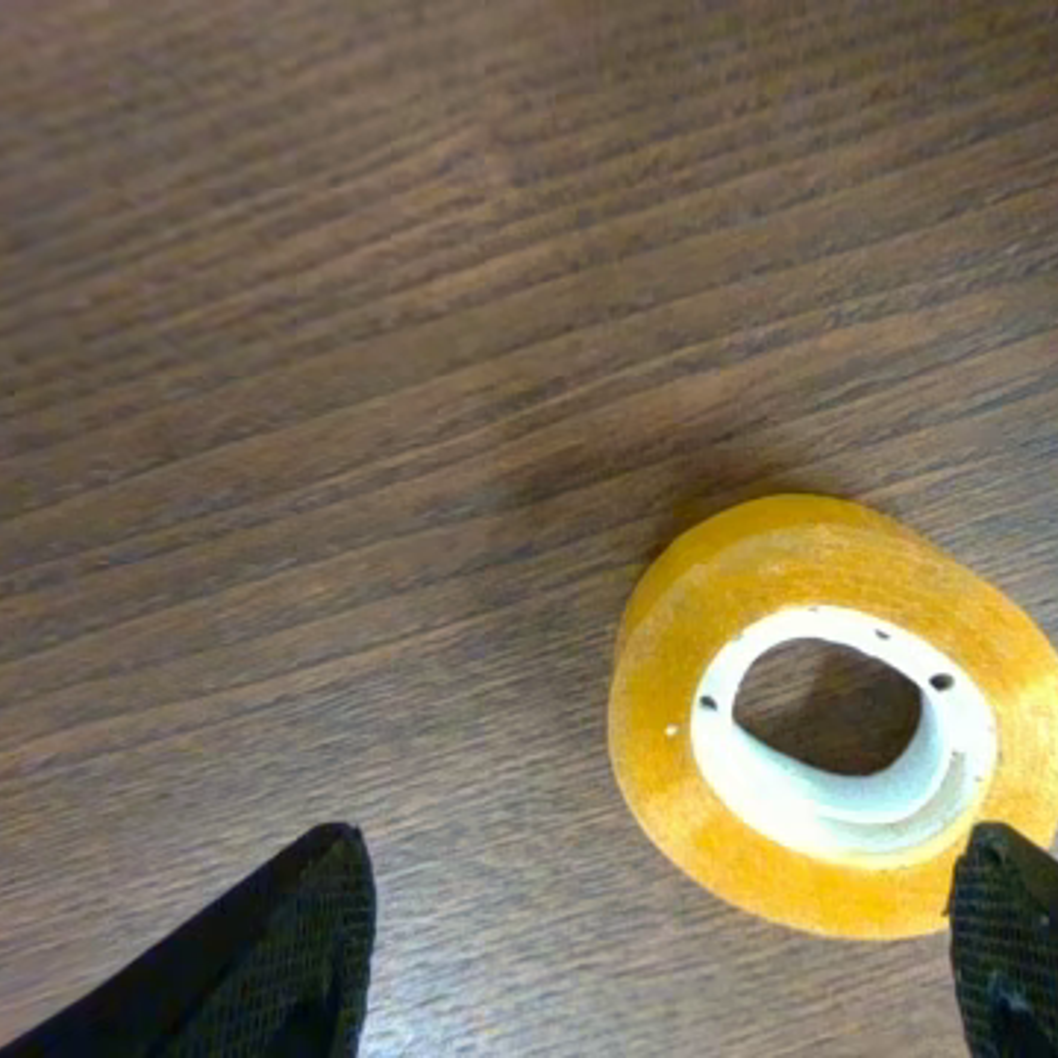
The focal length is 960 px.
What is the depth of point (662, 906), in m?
0.140
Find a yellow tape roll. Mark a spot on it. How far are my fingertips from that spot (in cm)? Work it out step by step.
Where the fingertips would meet: pixel (665, 869), depth ≈ 9.5 cm
Yellow tape roll: pixel (827, 850), depth ≈ 11.9 cm
Ahead = object depth − fingertip depth = 11.9 − 9.5 = 2.4 cm
Right of the fingertips ≈ 2.0 cm
Down from the fingertips ≈ 0.6 cm
Straight-line distance = √(ahead² + right² + down²) = √(2.4² + 2.0² + 0.6²) = 3.2 cm
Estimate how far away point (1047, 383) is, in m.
0.125
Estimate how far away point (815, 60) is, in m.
0.116
